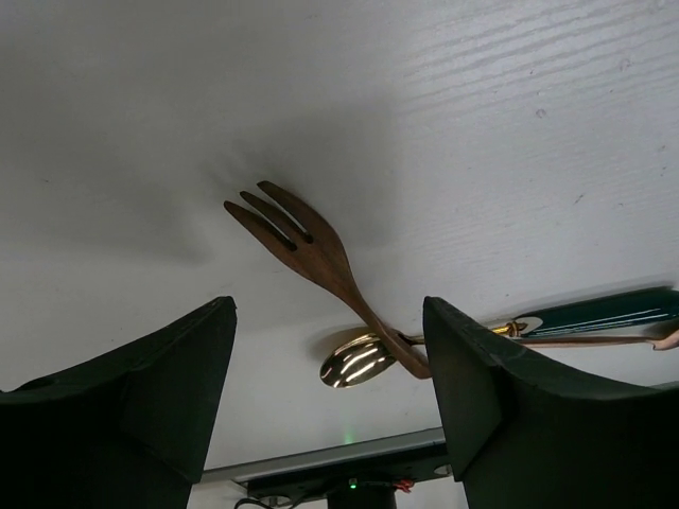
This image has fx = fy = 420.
Guess how far the point at 471,242 is from the lens.
A. 0.501 m B. 0.164 m C. 0.287 m
B

Report the depth value at the point at 481,431.
A. 0.090 m B. 0.183 m
A

Looking at this photo, is the point at 134,222 or the point at 387,285 farther from where the picture was taken?
A. the point at 387,285 B. the point at 134,222
A

